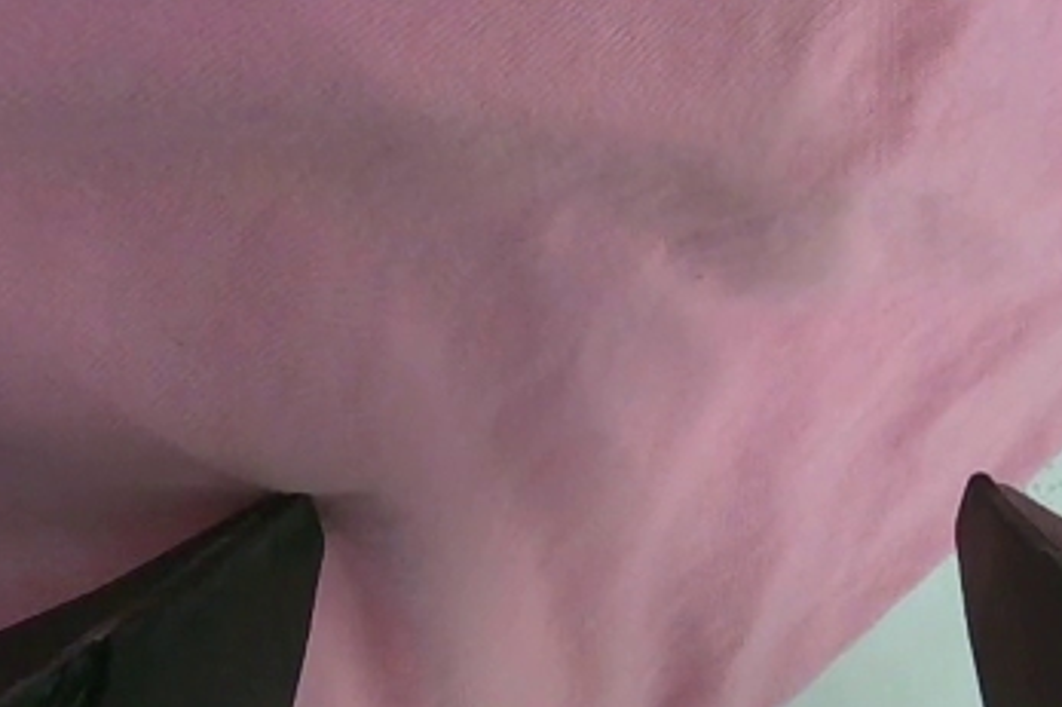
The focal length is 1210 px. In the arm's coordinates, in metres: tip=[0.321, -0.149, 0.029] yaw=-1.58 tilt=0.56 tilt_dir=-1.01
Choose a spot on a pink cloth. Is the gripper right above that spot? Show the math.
Pink cloth: pixel (601, 105)
Where the gripper would land: (556, 422)
Error right in the image ≈ 0.008 m
Error up in the image ≈ 0.045 m
Image right, in the arm's axes = (cos(yaw), sin(yaw)) = (cos(-1.58), sin(-1.58)) = (-0.009, -1.000)
Image up, in the arm's axes = (-sin(yaw), cos(yaw)) = (1.000, -0.009)
Move = error right · image right + error up · image up = 0.008 · (-0.009, -1.000) + 0.045 · (1.000, -0.009) = (0.045, -0.008) m
Goal = tip + move = (0.321, -0.149) + (0.045, -0.008) = (0.366, -0.157) m
Distance to move = √(0.045² + (-0.008)²) = 0.046 m
Lined up (within 0.02 m)? 0.046 ≥ 0.02, so no
